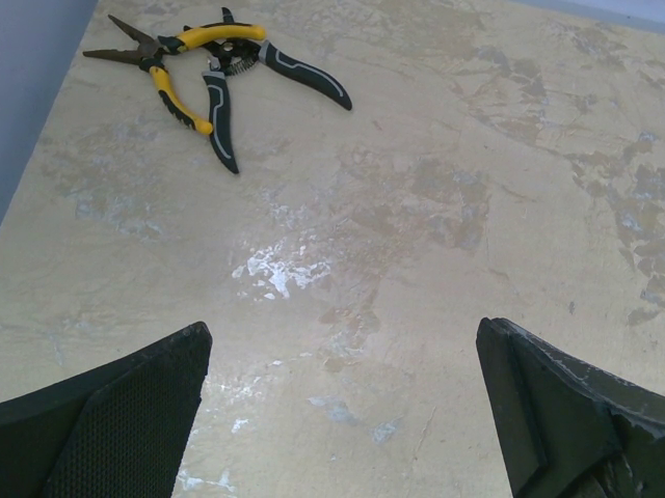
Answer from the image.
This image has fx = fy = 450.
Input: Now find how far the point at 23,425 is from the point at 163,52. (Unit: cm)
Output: 42.3 centimeters
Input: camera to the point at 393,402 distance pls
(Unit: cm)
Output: 34.2 centimeters
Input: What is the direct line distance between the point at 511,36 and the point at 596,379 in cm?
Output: 46.4 centimeters
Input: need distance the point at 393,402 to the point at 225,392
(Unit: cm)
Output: 12.7 centimeters
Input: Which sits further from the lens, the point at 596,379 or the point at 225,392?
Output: the point at 225,392
